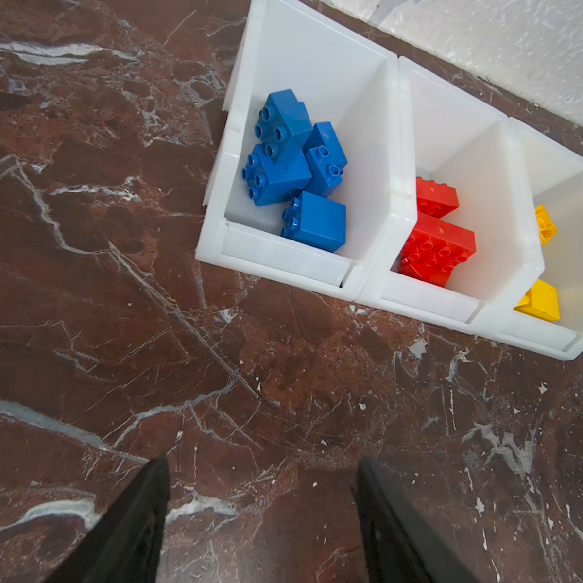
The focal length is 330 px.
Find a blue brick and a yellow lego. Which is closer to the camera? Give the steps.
Blue brick: pixel (314, 217), depth ≈ 24.5 cm
Yellow lego: pixel (537, 304), depth ≈ 30.9 cm
Comparison: 24.5 < 30.9
Closer: blue brick
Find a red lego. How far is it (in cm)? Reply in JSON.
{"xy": [437, 197], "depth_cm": 30.1}
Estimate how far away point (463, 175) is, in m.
0.315
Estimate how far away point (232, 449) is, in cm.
21.3
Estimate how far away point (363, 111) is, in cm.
27.3
